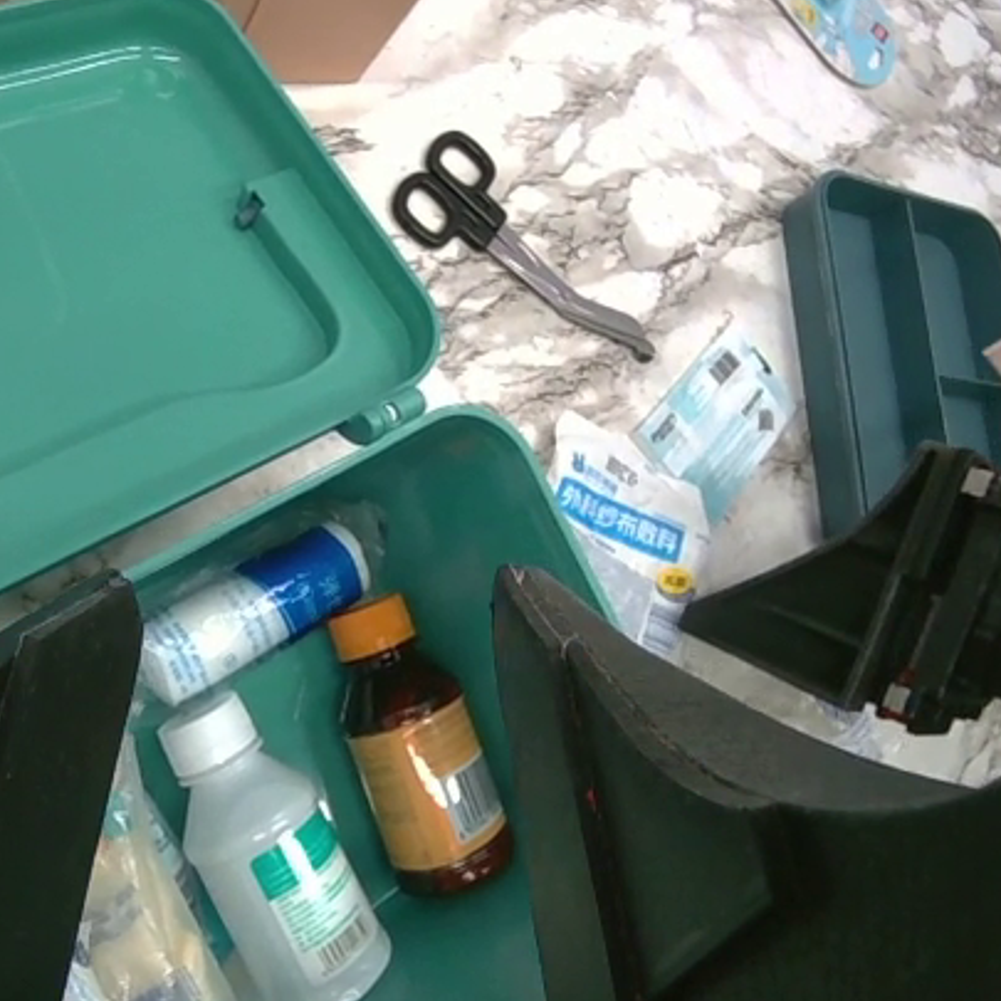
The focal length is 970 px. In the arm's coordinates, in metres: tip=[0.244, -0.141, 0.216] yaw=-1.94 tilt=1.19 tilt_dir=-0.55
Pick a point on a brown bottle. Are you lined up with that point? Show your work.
Brown bottle: pixel (413, 740)
Going straight down, the gripper lands at: (87, 670)
Gap right in the picture ≈ 0.101 m
Gap up in the picture ≈ -0.022 m
Picture right, in the arm's axes = (cos(yaw), sin(yaw)) = (cos(-1.94), sin(-1.94)) = (-0.361, -0.933)
Picture up, in the arm's axes = (-sin(yaw), cos(yaw)) = (0.933, -0.361)
Move = gap right × picture right + gap up × picture up = 0.101 × (-0.361, -0.933) + (-0.022) × (0.933, -0.361) = (-0.057, -0.086) m
Target = tip + move = (0.244, -0.141) + (-0.057, -0.086) = (0.187, -0.227) m
Length of the move = √((-0.057)² + (-0.086)²) = 0.103 m
Lined up (within 0.02 m)? 0.103 ≥ 0.02, so no
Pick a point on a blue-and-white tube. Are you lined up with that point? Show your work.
Blue-and-white tube: pixel (253, 604)
Going straight down, the gripper lands at: (87, 670)
Gap right in the picture ≈ 0.046 m
Gap up in the picture ≈ 0.021 m
Picture right, in the arm's axes = (cos(yaw), sin(yaw)) = (cos(-1.94), sin(-1.94)) = (-0.361, -0.933)
Picture up, in the arm's axes = (-sin(yaw), cos(yaw)) = (0.933, -0.361)
Move = gap right × picture right + gap up × picture up = 0.046 × (-0.361, -0.933) + 0.021 × (0.933, -0.361) = (0.003, -0.050) m
Target = tip + move = (0.244, -0.141) + (0.003, -0.050) = (0.247, -0.191) m
Length of the move = √(0.003² + (-0.050)²) = 0.050 m
Lined up (within 0.02 m)? 0.050 ≥ 0.02, so no
